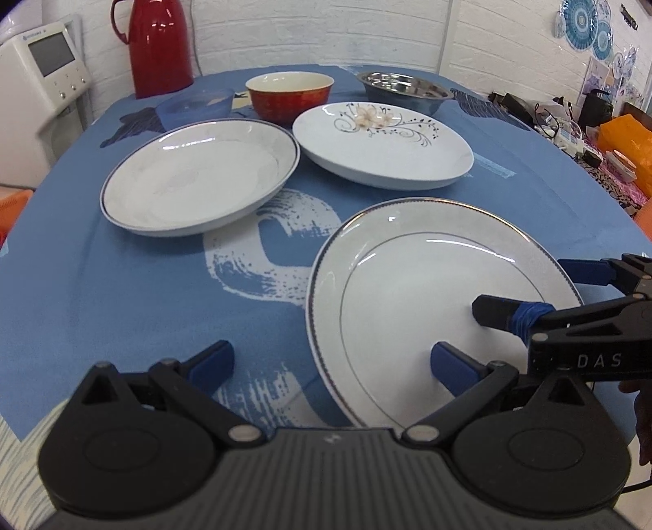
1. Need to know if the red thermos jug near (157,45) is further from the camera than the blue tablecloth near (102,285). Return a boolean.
true
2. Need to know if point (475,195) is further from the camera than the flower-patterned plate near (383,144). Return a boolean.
false
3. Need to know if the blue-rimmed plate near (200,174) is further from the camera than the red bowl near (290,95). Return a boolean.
false
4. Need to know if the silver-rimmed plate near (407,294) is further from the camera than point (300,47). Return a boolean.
false
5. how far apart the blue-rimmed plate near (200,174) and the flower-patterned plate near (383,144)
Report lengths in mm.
197 mm
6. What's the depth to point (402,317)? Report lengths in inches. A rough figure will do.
7 in
